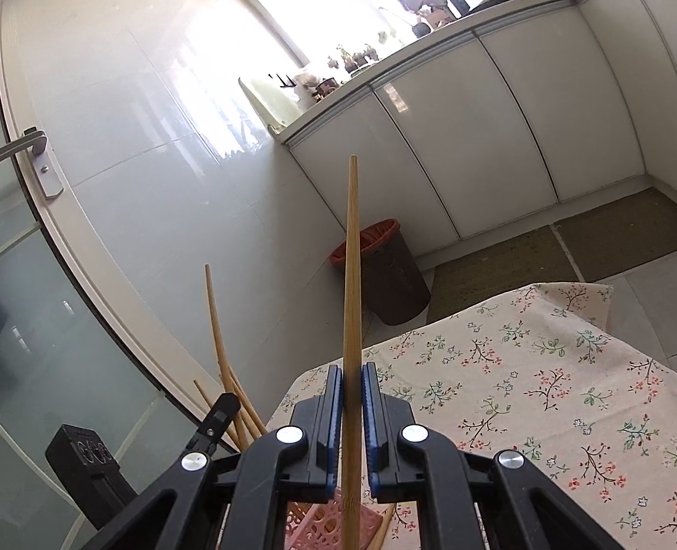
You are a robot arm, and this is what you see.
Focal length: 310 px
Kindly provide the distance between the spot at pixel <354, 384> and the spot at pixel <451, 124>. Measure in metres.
0.993
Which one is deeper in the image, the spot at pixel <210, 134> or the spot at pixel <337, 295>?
spot at pixel <337, 295>
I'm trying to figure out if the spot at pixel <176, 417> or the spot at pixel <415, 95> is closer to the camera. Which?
spot at pixel <176, 417>
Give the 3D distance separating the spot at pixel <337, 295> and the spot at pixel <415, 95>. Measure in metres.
0.728
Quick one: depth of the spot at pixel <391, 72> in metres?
0.839
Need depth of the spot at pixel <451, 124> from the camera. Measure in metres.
0.869
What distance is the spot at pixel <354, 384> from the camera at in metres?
0.110
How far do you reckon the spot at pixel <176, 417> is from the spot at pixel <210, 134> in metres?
0.800
